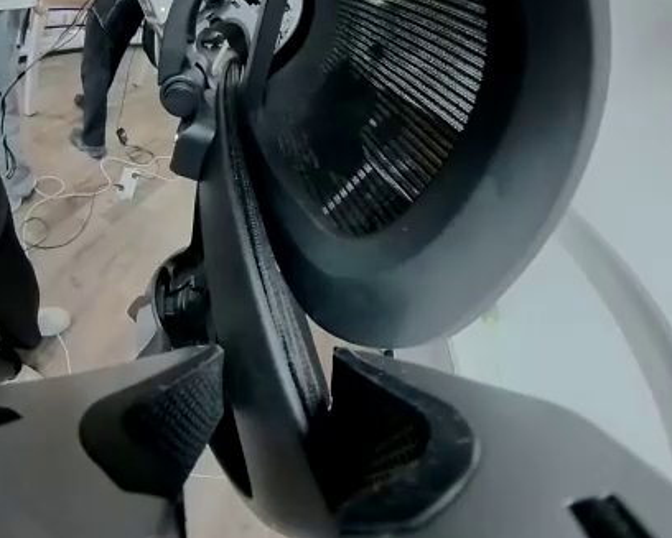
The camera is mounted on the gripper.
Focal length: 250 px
Looking at the surface at <139, 120> and the surface at <70, 334>, the one further back is the surface at <139, 120>.
Looking through the camera, the surface at <56, 236> is about 66.9 centimeters away.
The camera sees the surface at <154, 145> at a depth of 130.5 centimeters.
Relative to the camera, the surface at <96, 331> sits at a depth of 68.1 centimeters.
The actual distance between the surface at <88, 166> and the surface at <154, 145> is close to 53.7 centimeters.
A string stretched from the surface at <70, 334> to the surface at <139, 120> would measure 166.7 centimeters.
